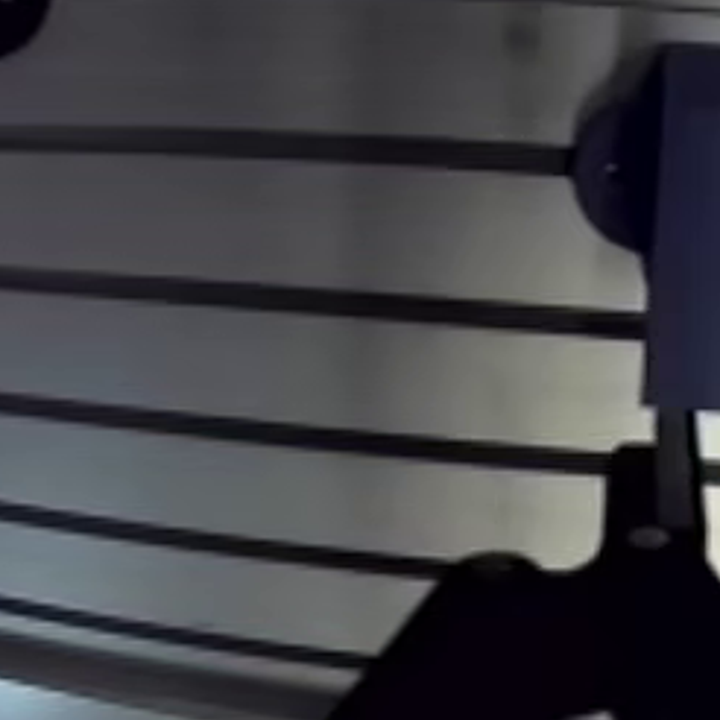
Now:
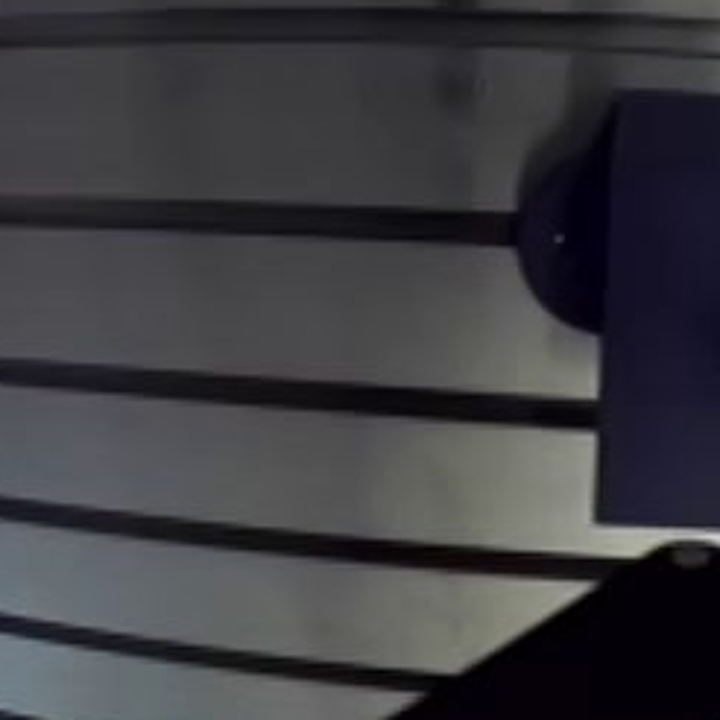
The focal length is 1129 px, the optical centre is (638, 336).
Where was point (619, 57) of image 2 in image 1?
[664, 14]
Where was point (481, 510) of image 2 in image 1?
[534, 412]
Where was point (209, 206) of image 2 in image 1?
[295, 137]
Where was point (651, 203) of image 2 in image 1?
[695, 134]
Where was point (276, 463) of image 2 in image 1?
[347, 368]
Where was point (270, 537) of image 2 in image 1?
[336, 437]
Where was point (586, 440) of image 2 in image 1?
[633, 349]
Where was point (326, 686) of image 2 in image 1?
[380, 577]
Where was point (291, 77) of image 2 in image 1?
[375, 25]
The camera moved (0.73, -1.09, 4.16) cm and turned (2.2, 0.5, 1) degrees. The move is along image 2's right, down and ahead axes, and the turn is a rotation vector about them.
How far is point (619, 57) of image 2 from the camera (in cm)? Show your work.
In image 1: (664, 14)
Lens distortion: too large to triangulate
Depth: about 25.7 cm
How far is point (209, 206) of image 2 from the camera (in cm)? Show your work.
In image 1: (295, 137)
Lens distortion: too large to triangulate
Depth: about 27.9 cm
